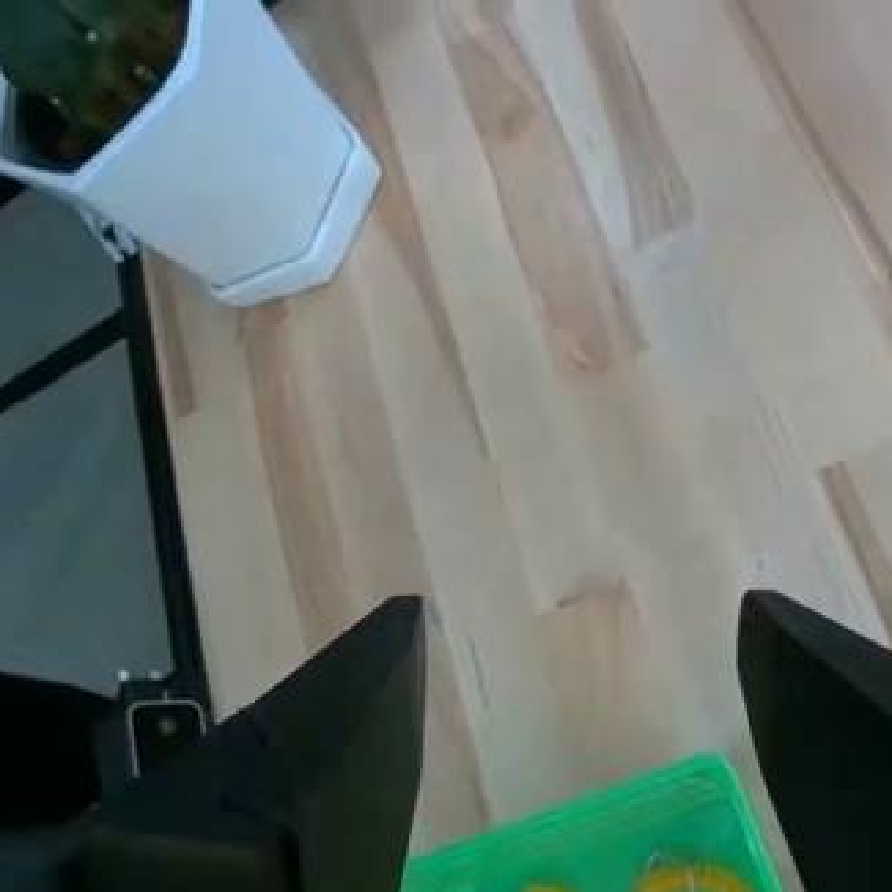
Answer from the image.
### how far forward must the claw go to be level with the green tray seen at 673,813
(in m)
about 0.180 m

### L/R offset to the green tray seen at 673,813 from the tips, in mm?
right: 50 mm

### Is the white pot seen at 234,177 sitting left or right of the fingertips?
left

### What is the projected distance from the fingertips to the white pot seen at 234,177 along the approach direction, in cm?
about 34.0 cm

